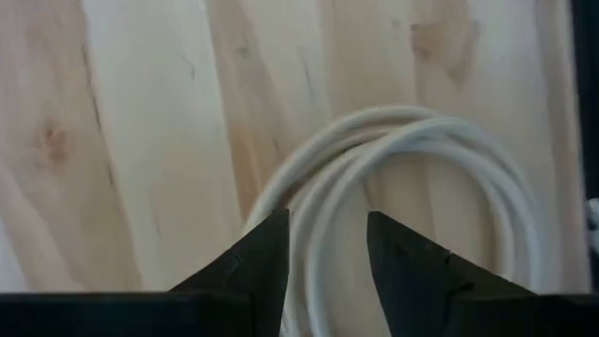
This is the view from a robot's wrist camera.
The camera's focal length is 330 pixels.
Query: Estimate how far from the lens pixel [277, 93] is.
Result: approximately 0.144 meters
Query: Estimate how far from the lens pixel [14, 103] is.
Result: approximately 0.119 meters
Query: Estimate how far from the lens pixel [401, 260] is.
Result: approximately 0.078 meters
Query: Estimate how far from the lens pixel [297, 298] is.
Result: approximately 0.146 meters
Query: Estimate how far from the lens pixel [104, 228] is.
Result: approximately 0.129 meters
